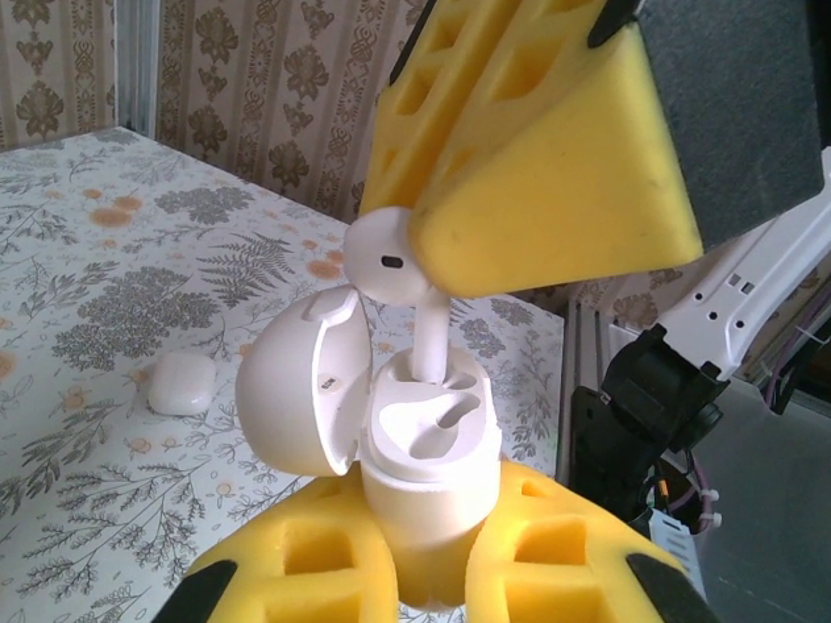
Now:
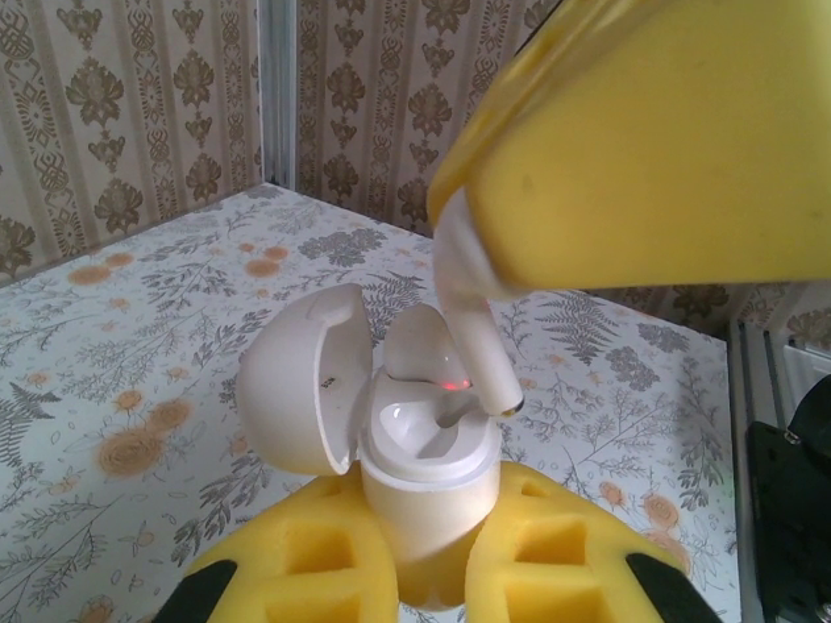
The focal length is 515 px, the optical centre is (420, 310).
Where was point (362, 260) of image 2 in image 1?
[226, 219]
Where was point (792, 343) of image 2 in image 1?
[615, 322]
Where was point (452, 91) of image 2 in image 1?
[330, 56]
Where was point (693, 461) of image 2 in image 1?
[526, 419]
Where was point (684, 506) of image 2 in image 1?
[515, 457]
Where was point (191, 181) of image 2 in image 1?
[24, 112]
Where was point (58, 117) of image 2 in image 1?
out of view
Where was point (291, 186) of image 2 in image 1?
[150, 134]
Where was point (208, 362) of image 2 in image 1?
[39, 313]
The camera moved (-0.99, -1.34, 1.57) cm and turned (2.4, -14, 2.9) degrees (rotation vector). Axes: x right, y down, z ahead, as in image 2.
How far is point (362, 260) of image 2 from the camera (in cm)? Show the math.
In image 1: (226, 219)
Lens distortion: small
Without the rotation = (226, 219) rotated by (-2.4, 14, -2.9) degrees = (357, 252)
Shift in y = 252 - 260 = -8 px, too small to triangulate
Depth by eye: about 66.5 cm
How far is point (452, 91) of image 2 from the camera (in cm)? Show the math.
In image 1: (330, 56)
Lens distortion: small
Without the rotation = (330, 56) rotated by (-2.4, 14, -2.9) degrees = (446, 87)
Shift in x = 446 - 452 = -6 px, too small to triangulate
Depth by eye: about 69.8 cm
